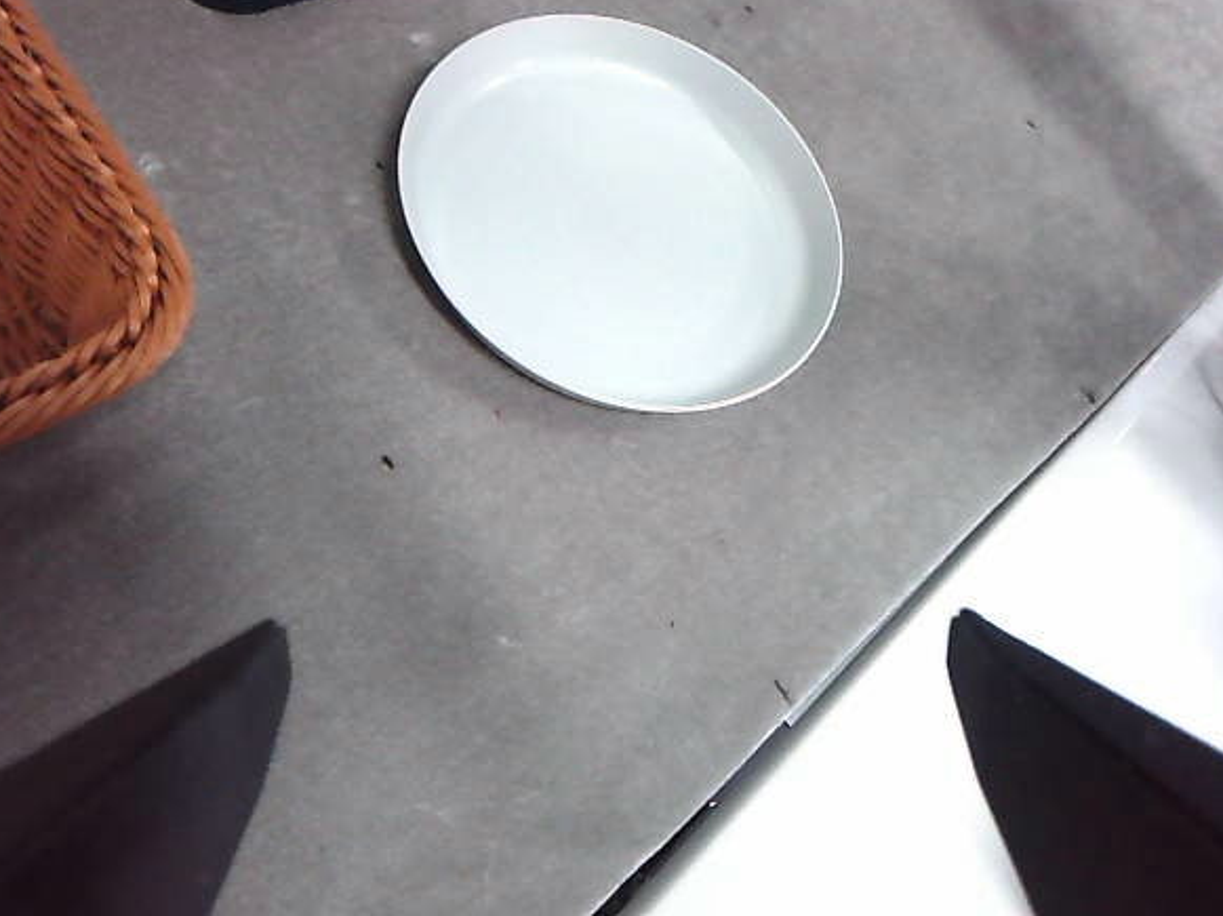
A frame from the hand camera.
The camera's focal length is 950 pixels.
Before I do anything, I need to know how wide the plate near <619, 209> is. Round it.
About 19 cm
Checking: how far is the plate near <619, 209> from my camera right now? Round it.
About 40 cm
